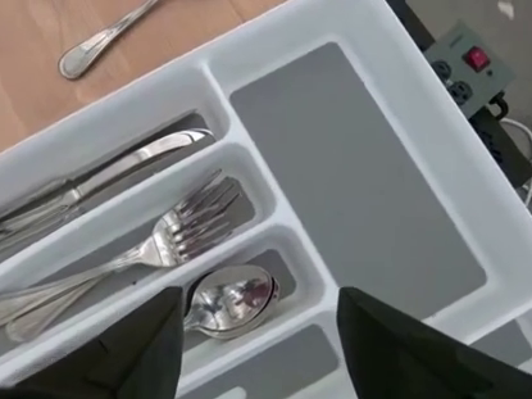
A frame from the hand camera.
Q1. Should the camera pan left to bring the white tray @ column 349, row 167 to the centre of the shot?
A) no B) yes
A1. A) no

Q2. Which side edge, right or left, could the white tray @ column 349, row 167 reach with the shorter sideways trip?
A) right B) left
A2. A) right

